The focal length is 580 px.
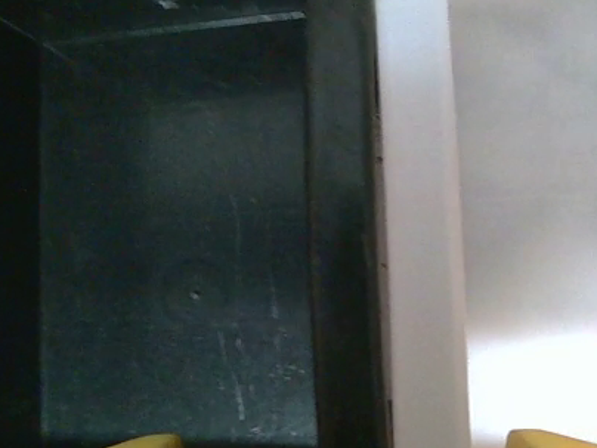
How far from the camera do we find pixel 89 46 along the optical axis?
177 millimetres

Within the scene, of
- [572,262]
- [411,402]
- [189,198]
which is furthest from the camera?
[189,198]

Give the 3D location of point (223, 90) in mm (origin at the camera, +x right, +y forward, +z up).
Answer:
(-21, 167, 38)

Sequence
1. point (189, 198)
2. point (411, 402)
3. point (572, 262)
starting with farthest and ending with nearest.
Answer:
1. point (189, 198)
2. point (572, 262)
3. point (411, 402)

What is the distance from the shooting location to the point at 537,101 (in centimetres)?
14.7

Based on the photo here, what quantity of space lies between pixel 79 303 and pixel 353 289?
4.70 inches

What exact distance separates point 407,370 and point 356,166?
0.03 m

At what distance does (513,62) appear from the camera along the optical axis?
0.15 meters

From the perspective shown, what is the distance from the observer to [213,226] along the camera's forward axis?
165 millimetres

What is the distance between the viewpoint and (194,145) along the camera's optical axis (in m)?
0.17

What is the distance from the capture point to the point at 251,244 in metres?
0.16

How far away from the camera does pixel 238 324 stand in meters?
0.16

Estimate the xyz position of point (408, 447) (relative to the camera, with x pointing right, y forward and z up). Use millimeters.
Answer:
(15, 75, -30)

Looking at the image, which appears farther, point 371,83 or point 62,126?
point 62,126

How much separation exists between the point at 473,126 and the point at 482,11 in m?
0.03

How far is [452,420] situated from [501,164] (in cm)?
9.0

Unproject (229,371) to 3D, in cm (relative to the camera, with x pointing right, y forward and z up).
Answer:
(-1.9, 16.0, -4.1)

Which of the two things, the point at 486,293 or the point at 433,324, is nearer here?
the point at 433,324

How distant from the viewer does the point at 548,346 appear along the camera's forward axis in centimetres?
14.2

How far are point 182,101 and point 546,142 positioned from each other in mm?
101

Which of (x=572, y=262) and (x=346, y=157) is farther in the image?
(x=572, y=262)

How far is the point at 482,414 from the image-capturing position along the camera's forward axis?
0.472ft

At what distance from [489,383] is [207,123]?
10.5 cm
